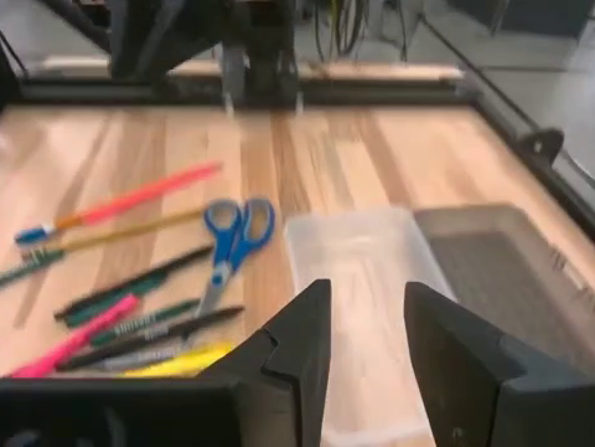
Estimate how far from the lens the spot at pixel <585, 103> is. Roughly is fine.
roughly 274 cm
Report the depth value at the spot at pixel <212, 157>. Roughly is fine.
roughly 54 cm
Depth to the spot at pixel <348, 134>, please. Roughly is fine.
roughly 59 cm
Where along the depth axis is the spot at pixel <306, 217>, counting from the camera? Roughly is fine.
roughly 41 cm
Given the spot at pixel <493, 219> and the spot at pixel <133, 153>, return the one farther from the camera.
the spot at pixel <133, 153>
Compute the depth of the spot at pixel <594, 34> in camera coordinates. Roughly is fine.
roughly 380 cm
